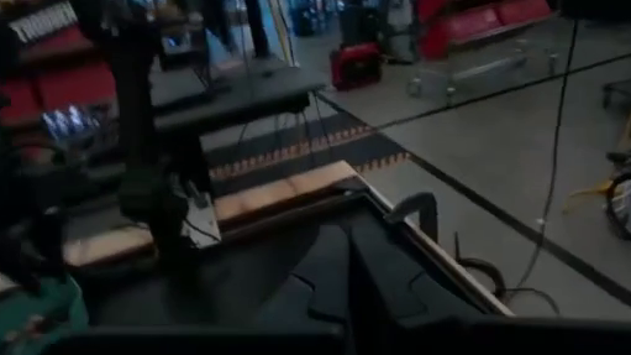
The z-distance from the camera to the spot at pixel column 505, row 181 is 89in.
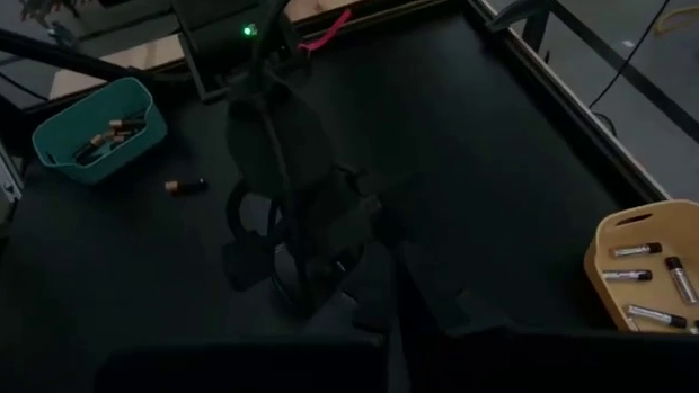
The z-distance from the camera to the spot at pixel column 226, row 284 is 16in.
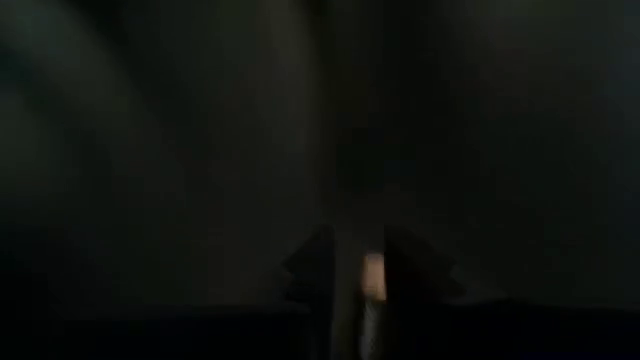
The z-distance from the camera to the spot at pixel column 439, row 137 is 7in.
